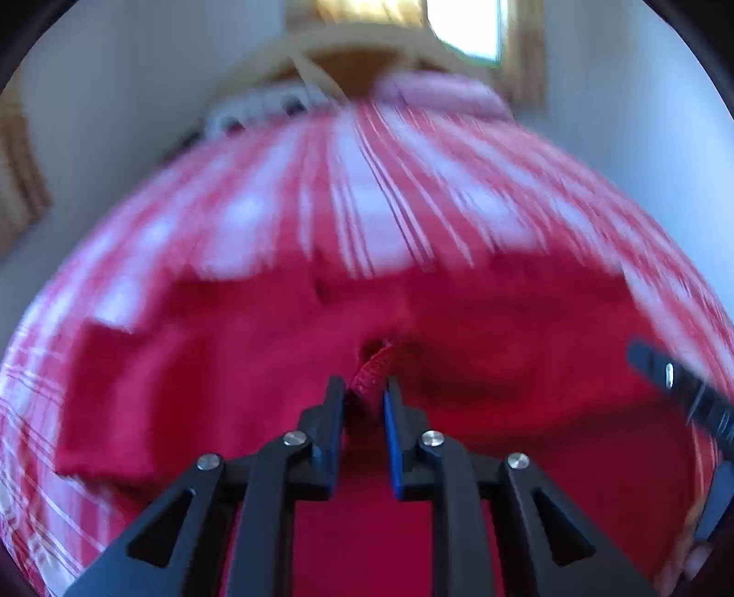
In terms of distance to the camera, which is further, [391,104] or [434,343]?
[391,104]

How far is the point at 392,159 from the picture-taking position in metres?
0.413

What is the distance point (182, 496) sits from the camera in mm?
46

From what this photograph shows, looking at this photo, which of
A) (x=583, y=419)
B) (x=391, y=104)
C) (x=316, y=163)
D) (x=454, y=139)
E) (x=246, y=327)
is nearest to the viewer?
(x=583, y=419)

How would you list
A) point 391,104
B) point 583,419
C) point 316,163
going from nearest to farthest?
point 583,419
point 316,163
point 391,104

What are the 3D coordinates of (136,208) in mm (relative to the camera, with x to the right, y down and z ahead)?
(-433, -179, 381)

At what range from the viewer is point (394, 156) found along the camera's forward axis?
1.401 feet

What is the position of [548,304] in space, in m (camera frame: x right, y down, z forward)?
(0.136, 0.003, 0.180)

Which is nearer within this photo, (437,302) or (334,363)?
(334,363)

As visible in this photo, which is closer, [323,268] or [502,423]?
[502,423]

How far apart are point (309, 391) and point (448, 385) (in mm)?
73

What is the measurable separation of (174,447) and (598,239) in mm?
454

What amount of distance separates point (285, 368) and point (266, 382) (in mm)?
13

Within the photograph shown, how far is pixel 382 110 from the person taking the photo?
0.811 m

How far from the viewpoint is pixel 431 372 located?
146mm

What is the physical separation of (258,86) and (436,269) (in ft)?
4.646

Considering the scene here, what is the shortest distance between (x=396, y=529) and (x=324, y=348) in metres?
0.102

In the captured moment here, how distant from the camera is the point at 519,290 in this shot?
0.627ft

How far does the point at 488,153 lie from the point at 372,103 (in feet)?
2.492

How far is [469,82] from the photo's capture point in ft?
2.921

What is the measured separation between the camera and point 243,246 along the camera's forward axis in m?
0.244

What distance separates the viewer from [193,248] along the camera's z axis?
0.822ft

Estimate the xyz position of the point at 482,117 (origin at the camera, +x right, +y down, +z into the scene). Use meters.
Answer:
(0.449, -0.705, 0.860)
